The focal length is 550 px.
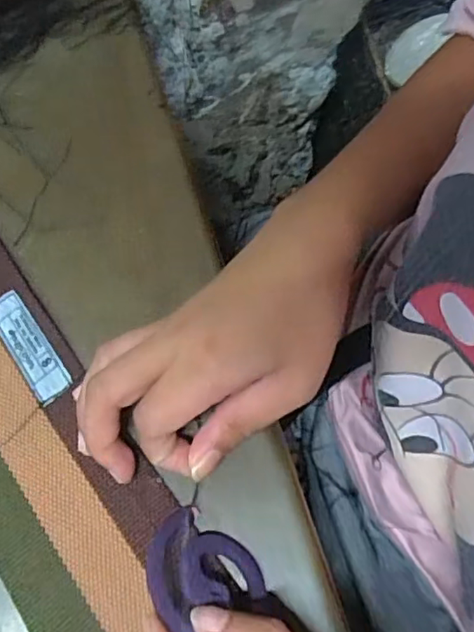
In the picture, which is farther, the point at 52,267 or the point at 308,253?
the point at 52,267

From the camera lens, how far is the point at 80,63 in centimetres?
35.5

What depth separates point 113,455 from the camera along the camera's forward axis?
0.256m

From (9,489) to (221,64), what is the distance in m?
0.391

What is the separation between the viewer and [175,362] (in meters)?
0.239

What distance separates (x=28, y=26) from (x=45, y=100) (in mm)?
69

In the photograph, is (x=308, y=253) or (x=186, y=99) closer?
(x=308, y=253)

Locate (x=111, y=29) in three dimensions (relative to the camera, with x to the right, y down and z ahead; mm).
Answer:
(-91, -209, 366)

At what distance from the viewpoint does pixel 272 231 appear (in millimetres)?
266

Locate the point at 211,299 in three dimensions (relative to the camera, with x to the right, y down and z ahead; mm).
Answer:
(-12, -8, 246)

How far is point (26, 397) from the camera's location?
278 millimetres

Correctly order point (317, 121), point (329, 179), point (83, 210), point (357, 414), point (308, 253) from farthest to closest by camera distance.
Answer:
point (317, 121) → point (357, 414) → point (83, 210) → point (329, 179) → point (308, 253)

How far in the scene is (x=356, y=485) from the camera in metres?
0.408

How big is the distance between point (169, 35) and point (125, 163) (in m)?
0.219

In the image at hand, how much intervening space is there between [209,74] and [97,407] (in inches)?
14.31

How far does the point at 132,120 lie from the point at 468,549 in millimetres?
285

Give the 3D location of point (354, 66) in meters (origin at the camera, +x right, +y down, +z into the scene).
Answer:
(0.132, -0.281, 0.604)

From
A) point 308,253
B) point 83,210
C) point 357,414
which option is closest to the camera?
point 308,253

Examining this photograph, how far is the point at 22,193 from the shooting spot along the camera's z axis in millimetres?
315

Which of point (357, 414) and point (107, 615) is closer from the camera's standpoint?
point (107, 615)

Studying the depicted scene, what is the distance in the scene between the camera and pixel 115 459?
25.7 cm

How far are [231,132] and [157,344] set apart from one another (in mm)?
406

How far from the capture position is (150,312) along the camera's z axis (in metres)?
0.298
